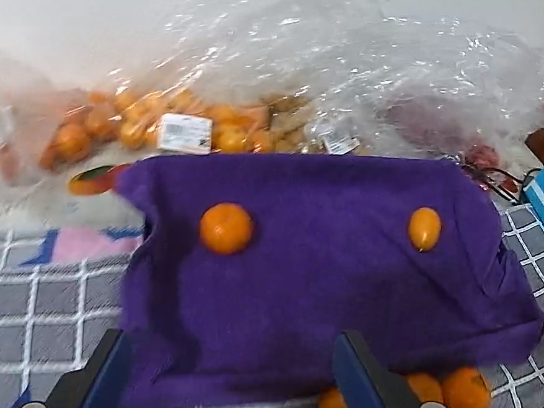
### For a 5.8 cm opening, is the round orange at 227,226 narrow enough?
yep

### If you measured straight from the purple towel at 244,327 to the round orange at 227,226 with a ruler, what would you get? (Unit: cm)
7.8 cm

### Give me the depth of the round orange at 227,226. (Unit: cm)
29.4 cm

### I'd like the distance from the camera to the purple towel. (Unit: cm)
27.1 cm

